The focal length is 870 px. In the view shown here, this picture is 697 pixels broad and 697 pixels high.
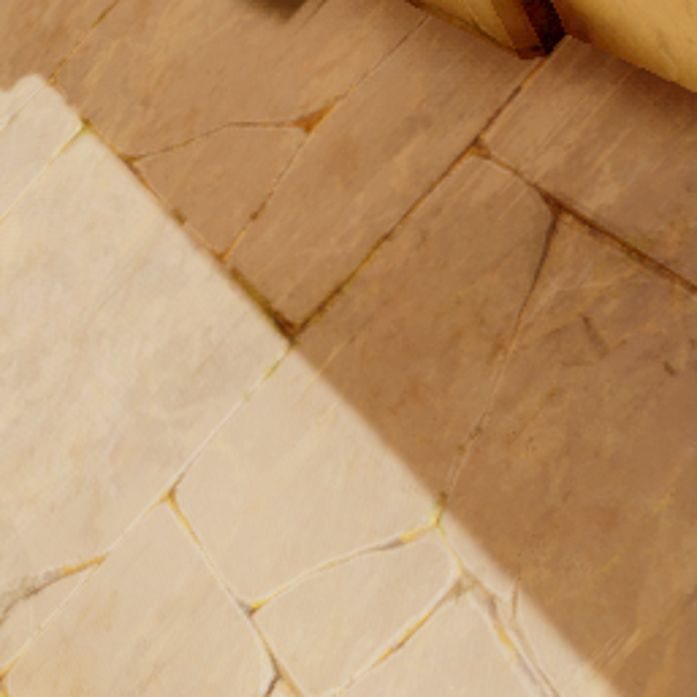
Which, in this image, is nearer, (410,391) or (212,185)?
(410,391)

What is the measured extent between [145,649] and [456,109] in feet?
4.33

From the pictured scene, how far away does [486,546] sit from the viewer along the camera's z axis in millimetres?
1694

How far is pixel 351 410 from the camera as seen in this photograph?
1868mm

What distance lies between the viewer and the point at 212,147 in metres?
2.24

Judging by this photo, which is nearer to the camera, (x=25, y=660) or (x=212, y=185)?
(x=25, y=660)

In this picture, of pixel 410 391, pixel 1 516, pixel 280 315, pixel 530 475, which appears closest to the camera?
pixel 530 475

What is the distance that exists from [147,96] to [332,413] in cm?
114

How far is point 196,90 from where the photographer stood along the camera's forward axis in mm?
2336

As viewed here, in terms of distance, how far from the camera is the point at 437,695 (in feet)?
5.45

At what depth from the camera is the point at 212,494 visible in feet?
6.38

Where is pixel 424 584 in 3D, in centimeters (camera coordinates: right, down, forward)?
(11, 39, 172)

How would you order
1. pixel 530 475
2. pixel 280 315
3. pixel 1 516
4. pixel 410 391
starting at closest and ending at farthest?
1. pixel 530 475
2. pixel 410 391
3. pixel 280 315
4. pixel 1 516

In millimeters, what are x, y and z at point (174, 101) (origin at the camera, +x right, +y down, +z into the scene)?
(-492, -699, 2359)

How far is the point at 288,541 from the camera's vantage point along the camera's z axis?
1845 mm

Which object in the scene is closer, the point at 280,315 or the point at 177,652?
the point at 177,652

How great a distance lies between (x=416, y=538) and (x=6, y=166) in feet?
5.62

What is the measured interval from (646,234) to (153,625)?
1.24 meters

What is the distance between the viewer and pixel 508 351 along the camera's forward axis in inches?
69.7

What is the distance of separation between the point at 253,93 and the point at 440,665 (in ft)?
4.49

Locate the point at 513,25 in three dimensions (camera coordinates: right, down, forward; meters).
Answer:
(0.35, -0.68, 1.82)

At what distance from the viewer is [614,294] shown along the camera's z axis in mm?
1720

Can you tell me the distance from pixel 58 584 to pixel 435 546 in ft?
2.88
